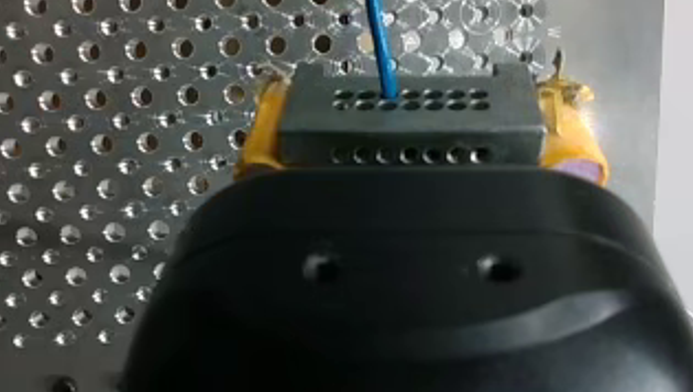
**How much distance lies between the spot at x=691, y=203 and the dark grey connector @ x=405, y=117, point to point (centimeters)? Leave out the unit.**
26.1

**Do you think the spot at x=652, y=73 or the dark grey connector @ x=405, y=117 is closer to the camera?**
dark grey connector @ x=405, y=117

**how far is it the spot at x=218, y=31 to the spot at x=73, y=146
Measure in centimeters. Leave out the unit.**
8.3

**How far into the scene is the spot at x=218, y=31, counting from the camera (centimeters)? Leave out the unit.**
29.5

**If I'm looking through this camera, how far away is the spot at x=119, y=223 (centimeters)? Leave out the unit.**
31.1

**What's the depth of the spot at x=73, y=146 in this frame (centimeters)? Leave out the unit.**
30.5

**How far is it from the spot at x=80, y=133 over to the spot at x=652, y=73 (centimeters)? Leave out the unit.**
25.9

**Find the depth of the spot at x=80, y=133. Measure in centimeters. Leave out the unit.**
30.4

